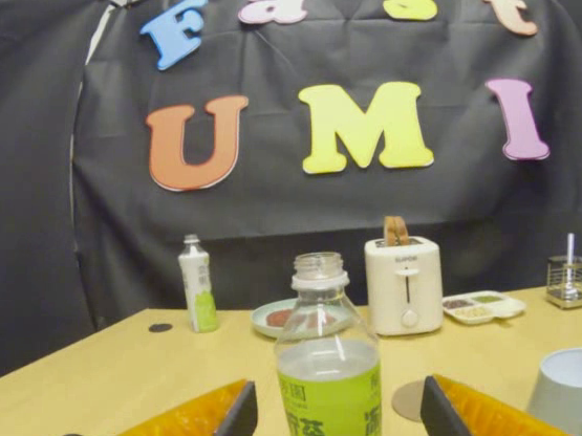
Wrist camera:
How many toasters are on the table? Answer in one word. One
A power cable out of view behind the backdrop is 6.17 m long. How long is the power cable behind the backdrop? 6.17 m
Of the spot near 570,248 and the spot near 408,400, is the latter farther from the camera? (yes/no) No.
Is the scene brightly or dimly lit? The scene is brightly lit.
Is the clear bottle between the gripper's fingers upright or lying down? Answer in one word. Upright
